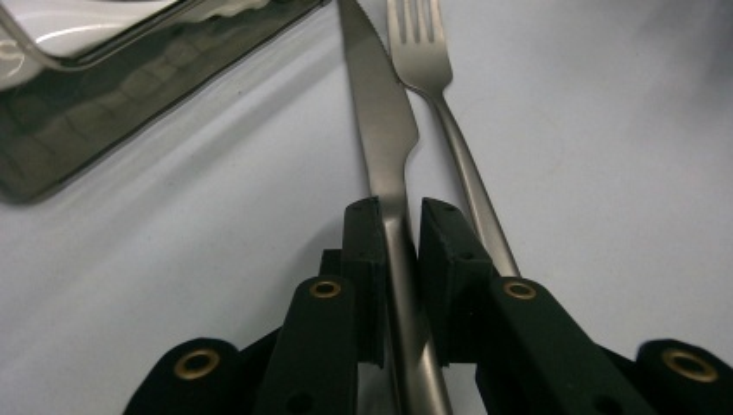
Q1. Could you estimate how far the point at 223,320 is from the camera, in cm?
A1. approx. 10.2 centimeters

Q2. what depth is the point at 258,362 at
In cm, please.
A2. approx. 6.2 centimeters

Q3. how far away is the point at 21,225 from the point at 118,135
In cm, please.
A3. approx. 3.8 centimeters

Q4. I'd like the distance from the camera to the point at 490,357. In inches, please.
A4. approx. 2.6 inches

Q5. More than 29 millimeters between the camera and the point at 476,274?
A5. yes

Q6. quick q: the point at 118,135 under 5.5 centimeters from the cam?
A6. no

